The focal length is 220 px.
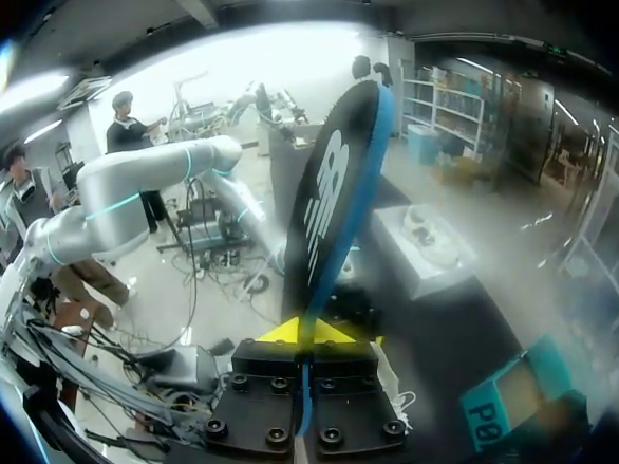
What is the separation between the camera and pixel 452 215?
2264mm

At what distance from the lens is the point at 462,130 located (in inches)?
107.86

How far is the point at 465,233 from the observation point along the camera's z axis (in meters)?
2.009

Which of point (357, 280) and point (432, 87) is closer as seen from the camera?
point (357, 280)

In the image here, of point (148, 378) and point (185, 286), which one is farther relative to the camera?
point (185, 286)

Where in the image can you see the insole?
[332, 207]

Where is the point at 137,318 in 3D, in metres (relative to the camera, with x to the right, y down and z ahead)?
(-1.495, 0.743, 1.404)

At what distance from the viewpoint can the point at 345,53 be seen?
11.062 feet

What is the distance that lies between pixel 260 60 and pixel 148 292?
13.033 feet

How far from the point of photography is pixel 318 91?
3.740 metres

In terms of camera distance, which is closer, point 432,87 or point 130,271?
point 130,271

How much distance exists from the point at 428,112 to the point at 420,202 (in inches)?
100.89

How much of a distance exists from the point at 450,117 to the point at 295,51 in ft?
9.909

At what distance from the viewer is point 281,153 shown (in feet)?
5.804

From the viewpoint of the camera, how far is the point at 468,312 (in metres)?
0.555

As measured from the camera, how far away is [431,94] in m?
3.272

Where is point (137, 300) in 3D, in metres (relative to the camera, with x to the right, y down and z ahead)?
(-1.608, 0.632, 1.559)

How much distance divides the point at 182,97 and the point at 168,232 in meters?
1.577
